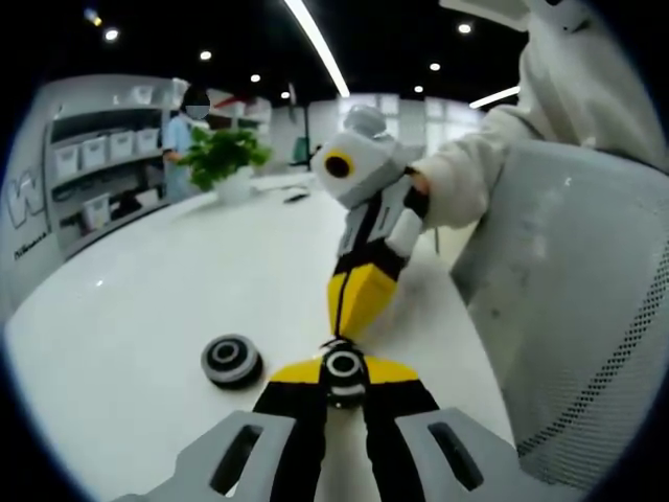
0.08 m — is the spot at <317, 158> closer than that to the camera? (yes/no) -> No
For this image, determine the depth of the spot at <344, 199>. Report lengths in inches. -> 8.2 in
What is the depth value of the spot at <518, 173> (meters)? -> 0.177 m
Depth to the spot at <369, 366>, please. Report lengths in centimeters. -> 10.4 cm
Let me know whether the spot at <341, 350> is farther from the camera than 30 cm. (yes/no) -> No
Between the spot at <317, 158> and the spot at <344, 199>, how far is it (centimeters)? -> 4.7 cm
